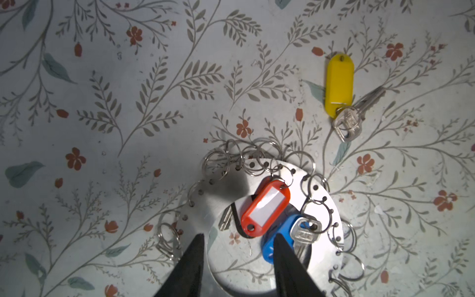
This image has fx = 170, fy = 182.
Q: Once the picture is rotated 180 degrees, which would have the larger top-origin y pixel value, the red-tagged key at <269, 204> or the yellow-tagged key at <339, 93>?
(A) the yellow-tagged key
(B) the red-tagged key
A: (A) the yellow-tagged key
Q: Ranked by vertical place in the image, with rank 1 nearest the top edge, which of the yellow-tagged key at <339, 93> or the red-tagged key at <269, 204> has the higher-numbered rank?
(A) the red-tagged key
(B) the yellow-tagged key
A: (A) the red-tagged key
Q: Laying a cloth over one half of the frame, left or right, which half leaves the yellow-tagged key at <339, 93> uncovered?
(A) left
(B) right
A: (A) left
